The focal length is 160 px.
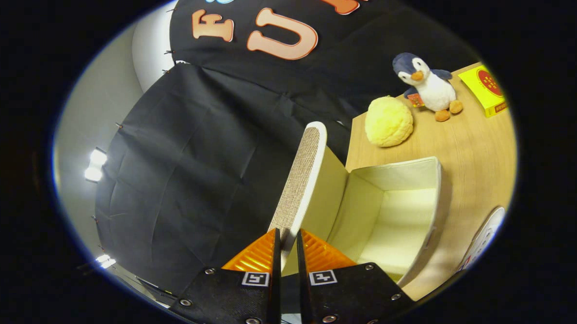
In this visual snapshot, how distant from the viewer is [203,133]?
78.8 centimetres

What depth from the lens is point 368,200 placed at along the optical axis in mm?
322

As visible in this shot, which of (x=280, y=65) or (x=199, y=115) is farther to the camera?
(x=199, y=115)

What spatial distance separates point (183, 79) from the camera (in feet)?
2.69

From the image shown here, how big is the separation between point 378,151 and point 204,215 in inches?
32.87

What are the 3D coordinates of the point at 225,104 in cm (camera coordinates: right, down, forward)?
(-37.7, -39.6, 84.7)

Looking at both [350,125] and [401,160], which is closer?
[401,160]

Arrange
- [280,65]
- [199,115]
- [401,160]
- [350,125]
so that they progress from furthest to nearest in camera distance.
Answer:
[350,125]
[199,115]
[280,65]
[401,160]

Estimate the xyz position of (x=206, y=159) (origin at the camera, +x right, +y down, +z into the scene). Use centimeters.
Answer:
(-42.8, -1.6, 75.9)

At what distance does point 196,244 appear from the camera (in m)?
0.62

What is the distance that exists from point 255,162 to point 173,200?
0.51 meters

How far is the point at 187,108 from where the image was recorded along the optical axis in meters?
0.79

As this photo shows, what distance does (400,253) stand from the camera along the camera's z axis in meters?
0.23

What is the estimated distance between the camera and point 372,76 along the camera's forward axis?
1.795 feet

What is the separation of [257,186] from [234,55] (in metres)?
0.87

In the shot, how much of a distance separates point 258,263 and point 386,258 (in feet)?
1.19

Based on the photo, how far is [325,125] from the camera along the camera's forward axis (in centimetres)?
95.1

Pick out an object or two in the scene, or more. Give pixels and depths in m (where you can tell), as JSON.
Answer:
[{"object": "white shoe", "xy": [483, 239]}, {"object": "black cloth wall", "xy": [202, 168], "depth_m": 0.741}, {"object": "storage box", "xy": [407, 216], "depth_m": 0.271}, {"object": "plush penguin", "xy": [425, 85]}, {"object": "fluffy yellow ball", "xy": [388, 121], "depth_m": 0.353}, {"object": "yellow carton", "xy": [486, 89]}]
